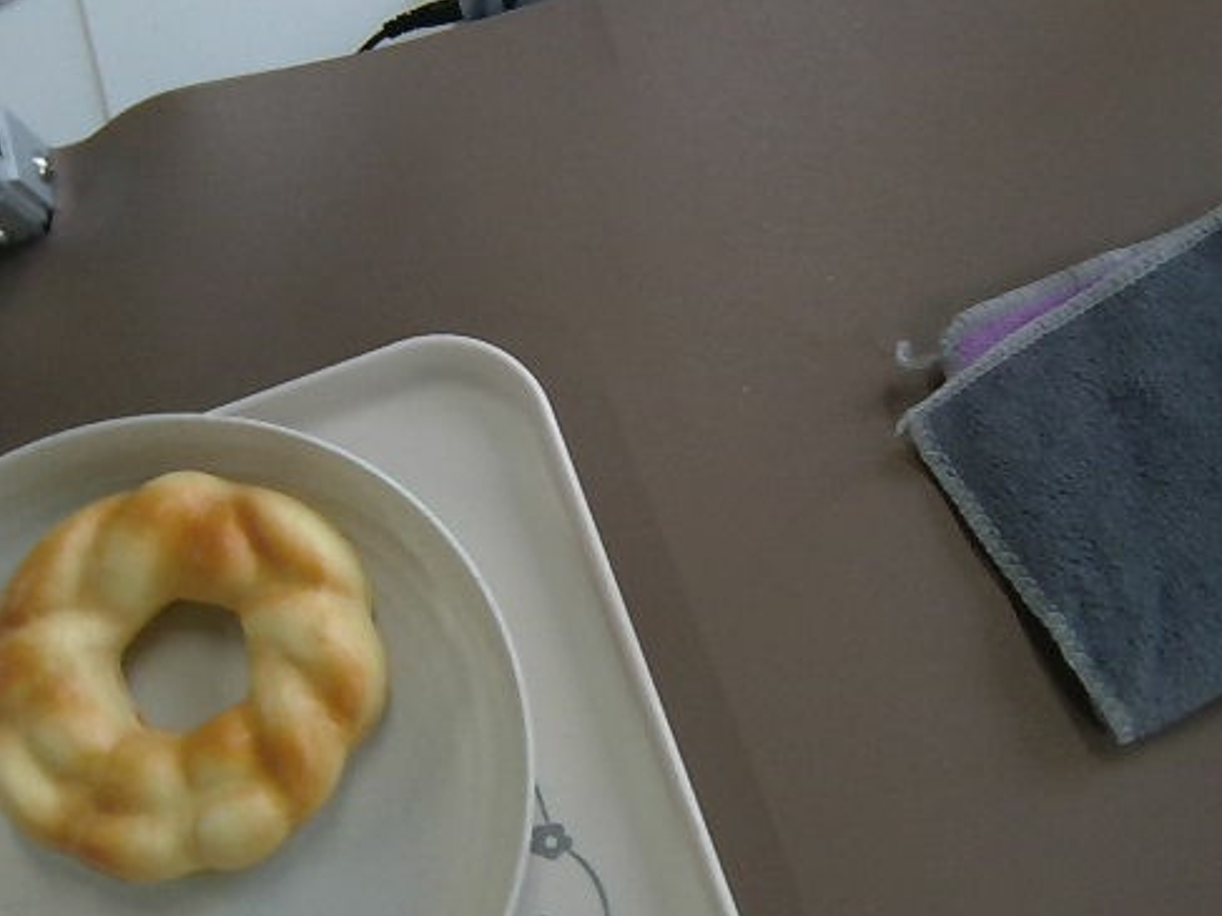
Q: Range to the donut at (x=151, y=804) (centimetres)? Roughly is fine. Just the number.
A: 29
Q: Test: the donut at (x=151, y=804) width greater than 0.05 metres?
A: yes
